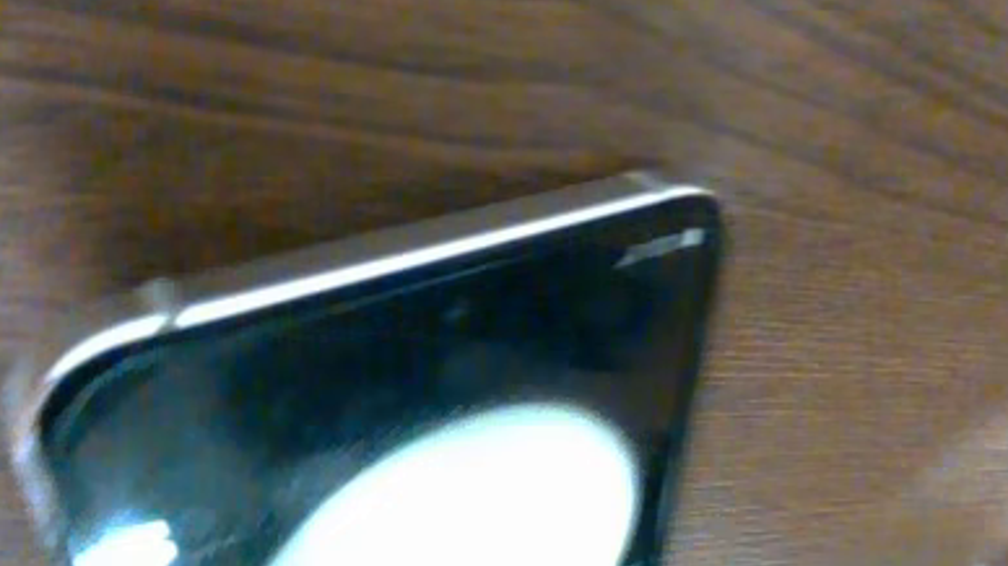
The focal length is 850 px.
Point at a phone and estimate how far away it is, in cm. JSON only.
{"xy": [346, 437], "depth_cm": 8.4}
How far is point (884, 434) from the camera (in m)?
0.148
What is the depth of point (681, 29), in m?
0.089
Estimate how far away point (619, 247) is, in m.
0.094
